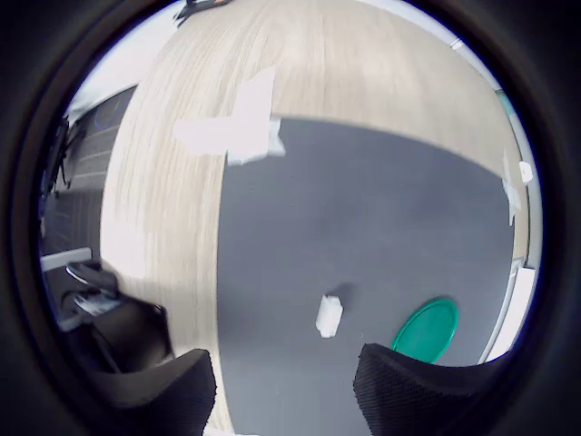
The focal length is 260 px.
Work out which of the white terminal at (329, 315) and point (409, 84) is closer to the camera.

The white terminal at (329, 315), I think.

